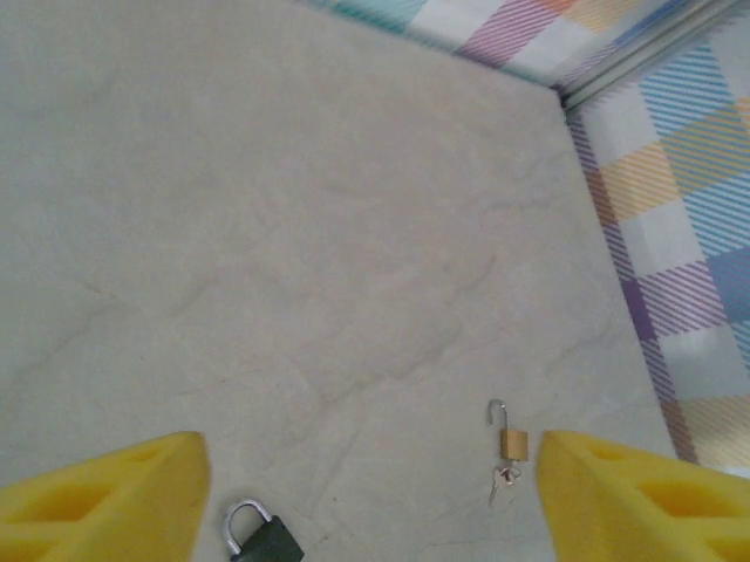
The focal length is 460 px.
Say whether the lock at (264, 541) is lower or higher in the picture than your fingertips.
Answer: Lower.
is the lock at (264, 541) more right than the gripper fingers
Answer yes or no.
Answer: No.
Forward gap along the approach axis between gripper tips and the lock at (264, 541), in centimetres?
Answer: 9.4 centimeters.
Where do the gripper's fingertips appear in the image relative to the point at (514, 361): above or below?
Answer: Below.
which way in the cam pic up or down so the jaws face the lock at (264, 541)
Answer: Down.
